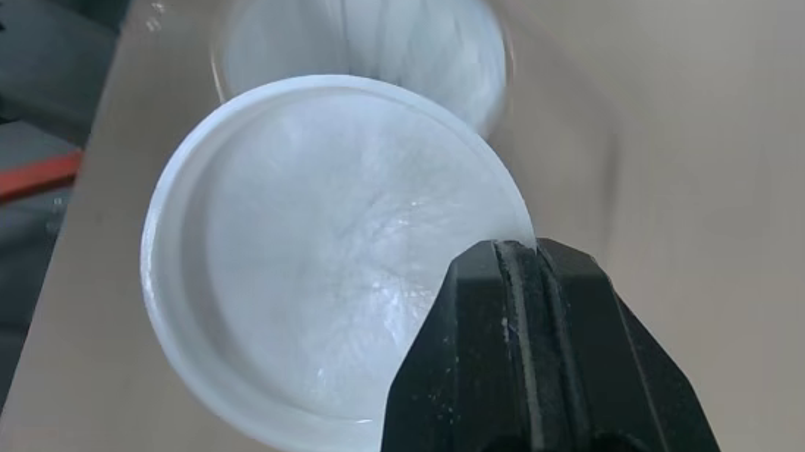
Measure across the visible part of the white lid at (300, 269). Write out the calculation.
Physical span ≈ 6.5 cm
Opposite edges: (204, 402), (426, 99)
Span in pixels = sqrt((426 - 204)^2 + (402 - 99)^2) = 376 px
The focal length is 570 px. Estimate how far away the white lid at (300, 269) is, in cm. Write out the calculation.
Depth = focal length * physical span / span in pixels = 570 * 6.5 / 376 = 9.9 cm
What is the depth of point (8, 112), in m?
0.395
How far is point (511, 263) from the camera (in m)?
0.080
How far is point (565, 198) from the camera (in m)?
0.290
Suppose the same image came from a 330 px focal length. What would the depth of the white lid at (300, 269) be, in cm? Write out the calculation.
Depth = focal length * physical span / span in pixels = 330 * 6.5 / 376 = 5.7 cm
